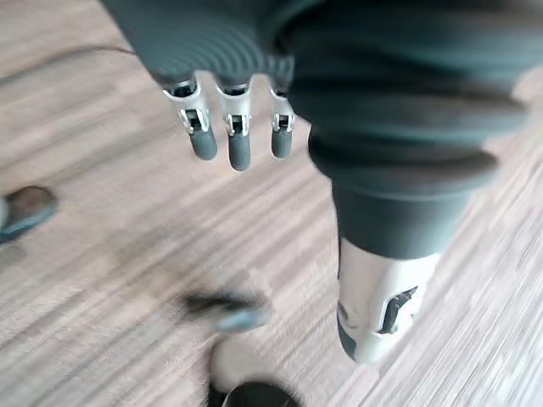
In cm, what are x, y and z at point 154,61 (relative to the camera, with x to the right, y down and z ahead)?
(-5.1, -6.2, 10.7)

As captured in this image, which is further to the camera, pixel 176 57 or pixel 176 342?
pixel 176 342

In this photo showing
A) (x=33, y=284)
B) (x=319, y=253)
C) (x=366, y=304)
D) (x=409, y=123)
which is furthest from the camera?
(x=319, y=253)

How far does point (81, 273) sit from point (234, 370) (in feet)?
1.275

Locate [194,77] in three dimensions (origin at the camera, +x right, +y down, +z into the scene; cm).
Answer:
(-4.4, -7.0, 13.6)

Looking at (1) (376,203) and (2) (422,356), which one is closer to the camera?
(1) (376,203)

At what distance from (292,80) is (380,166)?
0.162 ft

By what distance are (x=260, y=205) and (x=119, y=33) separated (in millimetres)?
508

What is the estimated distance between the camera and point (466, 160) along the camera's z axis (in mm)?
87

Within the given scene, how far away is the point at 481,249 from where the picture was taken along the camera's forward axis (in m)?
0.983

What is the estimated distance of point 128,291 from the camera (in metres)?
0.528

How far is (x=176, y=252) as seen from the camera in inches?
22.36

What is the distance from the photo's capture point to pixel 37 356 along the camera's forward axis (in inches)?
18.17

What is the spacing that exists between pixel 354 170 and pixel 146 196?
1.912 feet

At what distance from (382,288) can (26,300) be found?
2.088ft

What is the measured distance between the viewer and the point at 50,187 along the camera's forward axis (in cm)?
50.5

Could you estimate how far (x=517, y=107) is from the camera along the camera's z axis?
0.085 meters

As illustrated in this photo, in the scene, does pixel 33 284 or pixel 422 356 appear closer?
pixel 33 284

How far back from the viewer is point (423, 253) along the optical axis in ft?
0.264

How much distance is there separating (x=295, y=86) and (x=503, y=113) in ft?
0.222

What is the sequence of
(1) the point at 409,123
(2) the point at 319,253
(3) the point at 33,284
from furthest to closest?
1. (2) the point at 319,253
2. (3) the point at 33,284
3. (1) the point at 409,123

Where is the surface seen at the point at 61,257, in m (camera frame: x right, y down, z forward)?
(-0.417, 0.092, 0.495)

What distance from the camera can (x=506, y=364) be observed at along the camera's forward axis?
3.407ft
